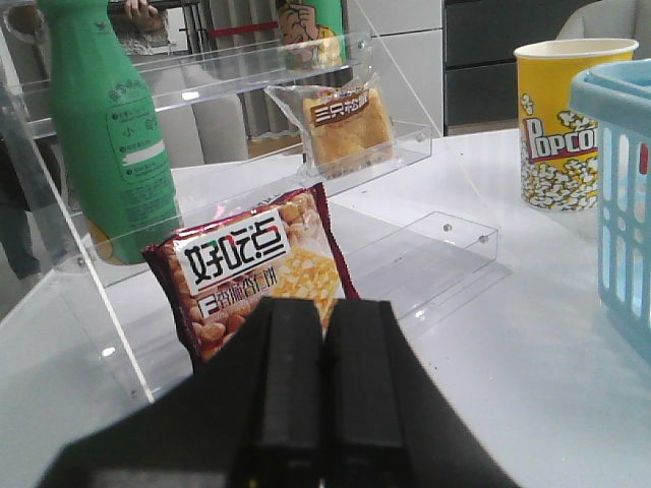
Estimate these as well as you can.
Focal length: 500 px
Give me the range from the camera to the surface at x=382, y=343.
9.6 cm

From the camera, how far is the surface at x=594, y=356?
36.4 cm

What's the distance from my viewpoint to the surface at x=410, y=367?
9.0 cm

How far is the surface at x=171, y=227 from where the picture was taken?
35.6 cm

Give me the depth of the surface at x=132, y=178.
33.8 cm

I want the one farther from the camera, the surface at x=631, y=161 or the surface at x=491, y=353.
the surface at x=491, y=353

